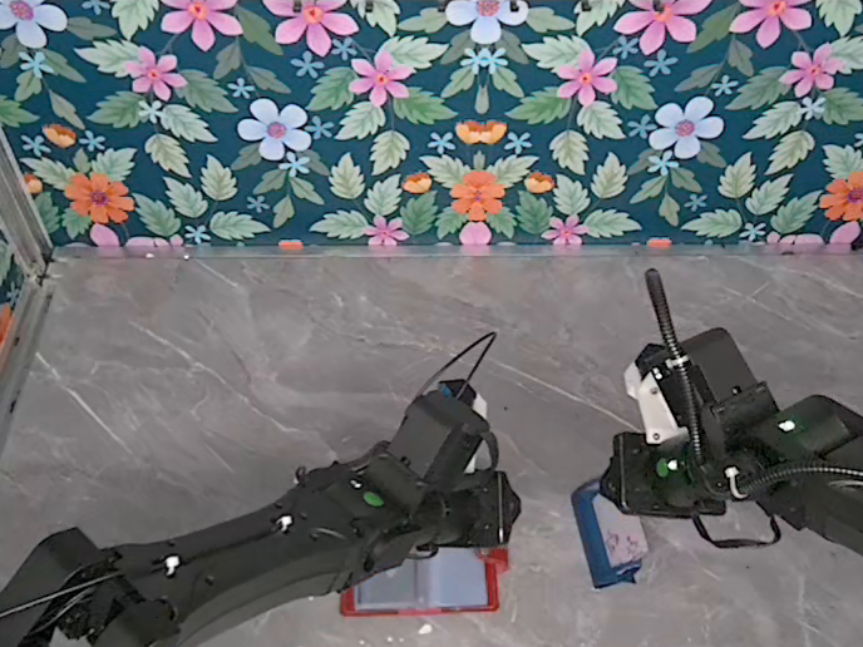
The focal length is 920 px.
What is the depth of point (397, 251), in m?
1.272
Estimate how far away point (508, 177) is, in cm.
117.6
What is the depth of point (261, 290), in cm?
120.3
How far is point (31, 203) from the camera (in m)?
1.217
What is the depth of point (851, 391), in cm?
109.1
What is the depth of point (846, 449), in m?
0.588
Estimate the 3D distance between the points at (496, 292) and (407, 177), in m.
0.189
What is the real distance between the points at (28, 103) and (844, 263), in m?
1.057
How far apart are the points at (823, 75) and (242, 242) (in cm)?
76.2
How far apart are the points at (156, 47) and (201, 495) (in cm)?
50.4
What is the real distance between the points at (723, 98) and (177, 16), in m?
0.631
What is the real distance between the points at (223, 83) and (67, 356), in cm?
38.7
